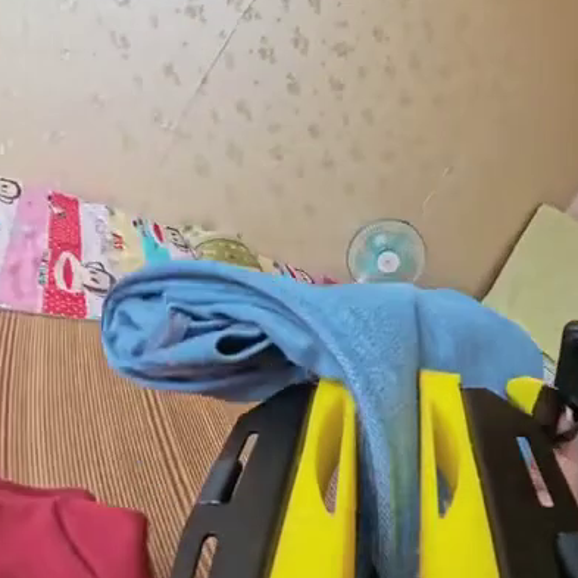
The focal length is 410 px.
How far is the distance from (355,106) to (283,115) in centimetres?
33.4

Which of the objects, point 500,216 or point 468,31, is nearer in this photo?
point 468,31

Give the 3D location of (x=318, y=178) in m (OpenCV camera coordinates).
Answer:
(0.119, -0.507, 1.905)

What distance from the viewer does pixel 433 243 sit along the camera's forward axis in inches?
93.15

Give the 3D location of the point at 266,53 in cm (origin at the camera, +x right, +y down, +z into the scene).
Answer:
(-12.6, -91.9, 153.8)

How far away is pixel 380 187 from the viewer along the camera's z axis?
205.3cm

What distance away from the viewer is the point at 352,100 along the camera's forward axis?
1767 millimetres

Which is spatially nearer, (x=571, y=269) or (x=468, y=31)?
(x=468, y=31)

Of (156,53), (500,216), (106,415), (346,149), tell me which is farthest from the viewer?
(500,216)

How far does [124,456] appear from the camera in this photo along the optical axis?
2.170 feet

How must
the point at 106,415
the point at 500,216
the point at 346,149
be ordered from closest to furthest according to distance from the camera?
the point at 106,415 → the point at 346,149 → the point at 500,216

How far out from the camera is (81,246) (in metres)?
1.25

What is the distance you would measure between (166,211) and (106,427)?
3.827 ft

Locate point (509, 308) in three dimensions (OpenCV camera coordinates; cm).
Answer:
(144.4, 8.3, 248.0)

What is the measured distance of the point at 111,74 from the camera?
1374 millimetres

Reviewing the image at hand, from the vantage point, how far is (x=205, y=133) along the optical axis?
1619 mm

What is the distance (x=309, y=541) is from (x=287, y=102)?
1.80 meters

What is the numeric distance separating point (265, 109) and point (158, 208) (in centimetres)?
57.3

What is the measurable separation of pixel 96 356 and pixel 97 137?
38.65 inches

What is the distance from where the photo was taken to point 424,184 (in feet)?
7.04

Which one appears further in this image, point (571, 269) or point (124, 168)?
point (571, 269)

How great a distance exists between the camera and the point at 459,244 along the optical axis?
2.47 m

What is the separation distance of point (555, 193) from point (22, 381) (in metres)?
3.17
